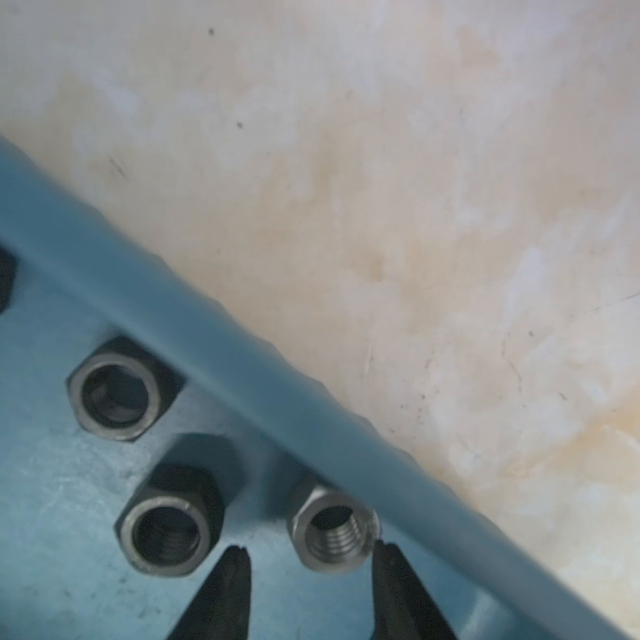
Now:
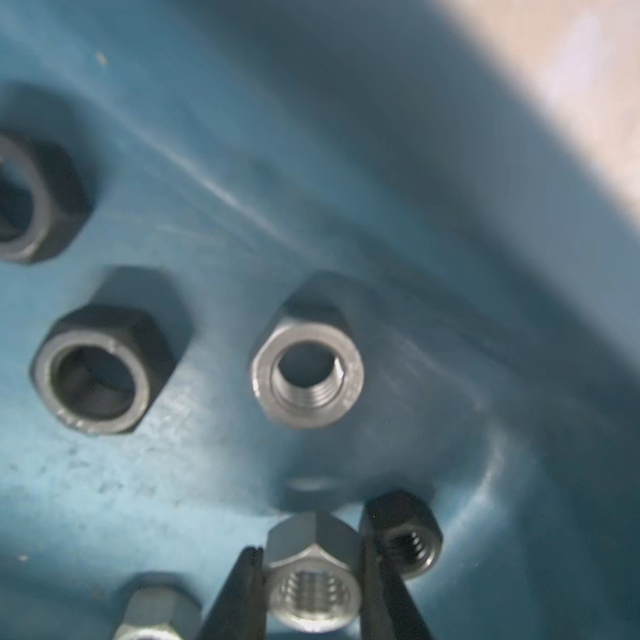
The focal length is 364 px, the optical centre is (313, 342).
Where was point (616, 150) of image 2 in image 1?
[564, 331]
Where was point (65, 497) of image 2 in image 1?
[108, 620]
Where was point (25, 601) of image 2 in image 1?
out of view
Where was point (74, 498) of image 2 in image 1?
[117, 620]
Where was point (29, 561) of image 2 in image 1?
out of view
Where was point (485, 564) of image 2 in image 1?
out of view
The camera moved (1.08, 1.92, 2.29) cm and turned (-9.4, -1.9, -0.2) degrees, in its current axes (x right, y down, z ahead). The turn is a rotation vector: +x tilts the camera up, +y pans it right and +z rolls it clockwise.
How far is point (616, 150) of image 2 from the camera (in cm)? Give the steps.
Match in image 1: (564, 331)
Lens distortion: small, but non-square pixels can throw off triangulation
Estimated depth ~ 7.9 cm
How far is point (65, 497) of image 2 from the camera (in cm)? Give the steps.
Match in image 1: (108, 620)
Lens distortion: small, but non-square pixels can throw off triangulation
Estimated depth ~ 10.4 cm
